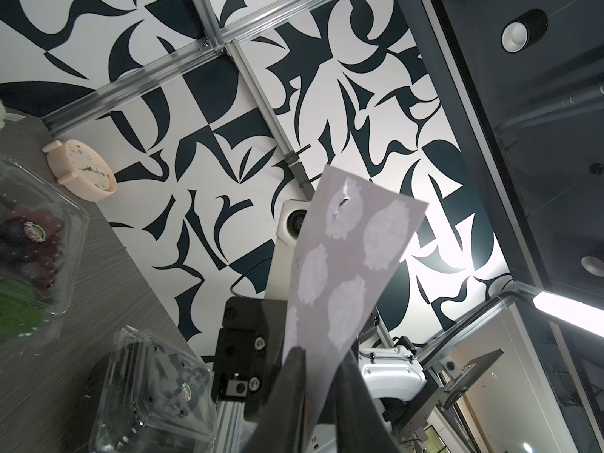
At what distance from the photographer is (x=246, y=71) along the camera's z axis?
0.652 m

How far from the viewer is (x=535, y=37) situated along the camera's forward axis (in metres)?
1.349

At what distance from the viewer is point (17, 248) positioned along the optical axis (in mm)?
296

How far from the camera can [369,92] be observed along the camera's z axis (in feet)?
2.339

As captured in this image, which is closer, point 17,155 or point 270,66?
point 17,155

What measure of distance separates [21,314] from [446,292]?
91.4cm

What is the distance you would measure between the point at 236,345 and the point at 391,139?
706mm

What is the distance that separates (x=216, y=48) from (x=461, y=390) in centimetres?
101.0

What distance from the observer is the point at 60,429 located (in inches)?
13.05

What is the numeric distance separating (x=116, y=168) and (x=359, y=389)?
0.784 meters

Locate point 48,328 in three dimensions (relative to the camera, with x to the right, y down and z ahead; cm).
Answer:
(-28.0, 10.6, 30.0)

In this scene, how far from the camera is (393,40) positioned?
0.707 meters

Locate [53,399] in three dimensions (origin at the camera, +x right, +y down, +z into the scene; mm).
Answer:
(-307, 201, 338)

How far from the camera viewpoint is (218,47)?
2.109 ft

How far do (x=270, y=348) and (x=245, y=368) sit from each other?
3.9cm

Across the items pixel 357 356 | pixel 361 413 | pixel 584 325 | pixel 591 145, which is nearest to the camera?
pixel 361 413

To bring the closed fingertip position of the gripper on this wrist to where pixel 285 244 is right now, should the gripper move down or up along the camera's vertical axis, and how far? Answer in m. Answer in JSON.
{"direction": "up", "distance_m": 0.035}

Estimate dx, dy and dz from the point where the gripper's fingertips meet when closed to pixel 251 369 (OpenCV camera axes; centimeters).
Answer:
(-3.7, 3.7, 6.8)

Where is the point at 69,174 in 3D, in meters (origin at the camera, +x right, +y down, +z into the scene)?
(-0.456, -0.096, 0.522)

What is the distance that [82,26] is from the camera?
1.536 feet

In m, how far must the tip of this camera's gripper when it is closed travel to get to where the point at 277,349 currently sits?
0.058

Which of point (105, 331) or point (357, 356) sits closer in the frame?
point (357, 356)

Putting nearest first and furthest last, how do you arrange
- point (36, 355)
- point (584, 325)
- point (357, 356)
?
point (357, 356) → point (36, 355) → point (584, 325)

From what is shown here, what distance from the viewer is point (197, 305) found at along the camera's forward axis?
715 mm

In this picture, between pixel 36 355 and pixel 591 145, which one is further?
pixel 591 145

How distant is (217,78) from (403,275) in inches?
29.32

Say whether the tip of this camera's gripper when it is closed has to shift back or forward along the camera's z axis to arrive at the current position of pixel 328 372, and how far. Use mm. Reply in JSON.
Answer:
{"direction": "back", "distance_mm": 18}
